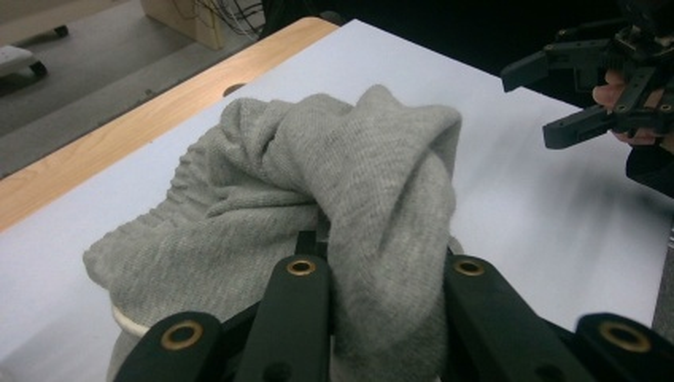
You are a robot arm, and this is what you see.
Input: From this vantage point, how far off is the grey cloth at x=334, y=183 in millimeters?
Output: 86 mm
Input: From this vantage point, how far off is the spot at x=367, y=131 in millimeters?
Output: 84 mm
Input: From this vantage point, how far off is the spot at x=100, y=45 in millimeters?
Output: 1689 mm
